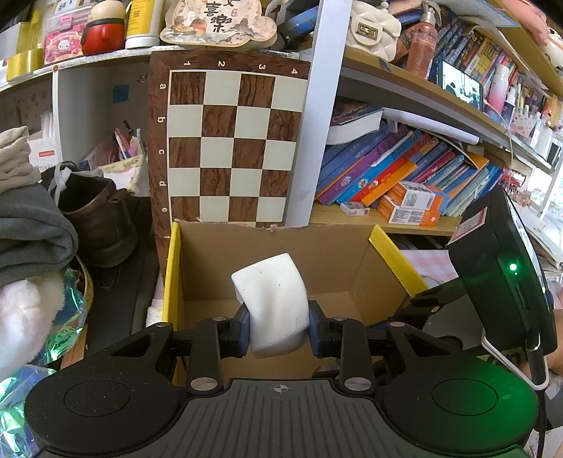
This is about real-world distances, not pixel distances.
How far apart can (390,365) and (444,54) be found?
1.908 ft

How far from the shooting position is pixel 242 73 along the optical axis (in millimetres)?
191

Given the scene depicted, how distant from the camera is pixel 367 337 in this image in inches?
3.63

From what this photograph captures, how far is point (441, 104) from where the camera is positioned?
0.444 m

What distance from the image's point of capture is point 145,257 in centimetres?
30.0

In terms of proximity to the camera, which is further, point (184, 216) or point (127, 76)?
point (127, 76)

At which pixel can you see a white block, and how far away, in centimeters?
[274, 303], 13.9 centimeters

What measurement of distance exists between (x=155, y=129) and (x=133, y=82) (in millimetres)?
432

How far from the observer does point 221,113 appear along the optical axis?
0.686ft

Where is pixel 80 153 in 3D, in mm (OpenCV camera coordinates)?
(-386, -172, 371)

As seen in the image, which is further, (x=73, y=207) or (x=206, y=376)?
(x=73, y=207)

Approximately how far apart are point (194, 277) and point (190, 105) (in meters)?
0.184

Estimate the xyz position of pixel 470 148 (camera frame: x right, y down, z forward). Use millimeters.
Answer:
(533, -269, 567)

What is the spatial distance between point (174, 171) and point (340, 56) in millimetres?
250

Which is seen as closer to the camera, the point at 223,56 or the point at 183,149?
the point at 223,56

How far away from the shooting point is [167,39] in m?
0.224

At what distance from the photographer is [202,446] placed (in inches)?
1.53

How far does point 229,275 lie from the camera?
0.298 meters
